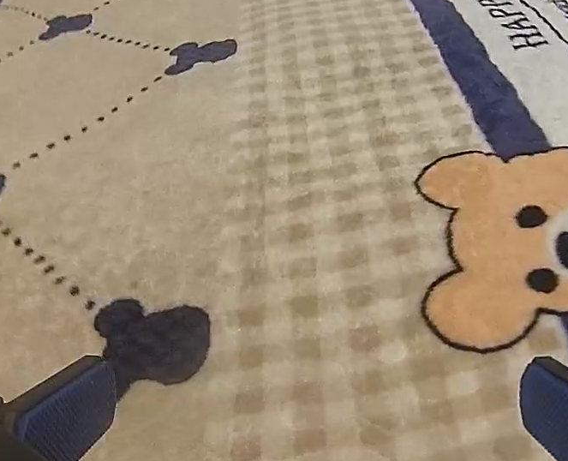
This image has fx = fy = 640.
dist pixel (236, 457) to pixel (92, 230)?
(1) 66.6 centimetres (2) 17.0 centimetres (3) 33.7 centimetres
2
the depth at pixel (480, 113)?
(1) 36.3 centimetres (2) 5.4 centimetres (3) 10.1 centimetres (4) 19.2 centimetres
1
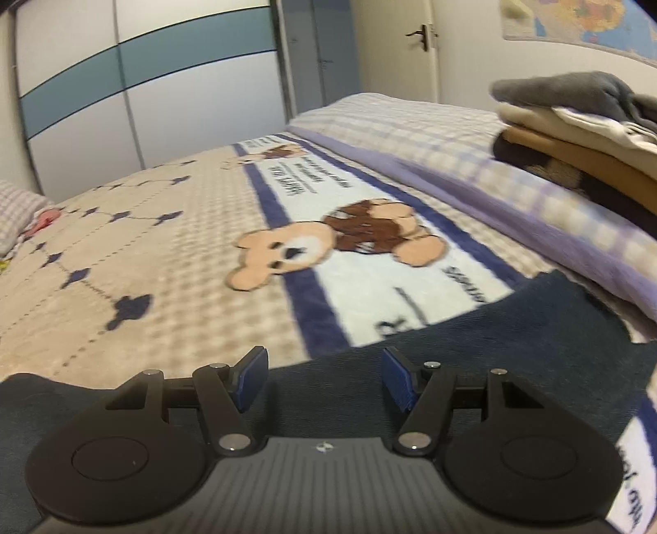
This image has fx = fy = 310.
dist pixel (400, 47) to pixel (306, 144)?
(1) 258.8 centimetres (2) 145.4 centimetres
2
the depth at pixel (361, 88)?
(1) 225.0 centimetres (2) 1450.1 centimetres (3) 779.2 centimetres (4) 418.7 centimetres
1
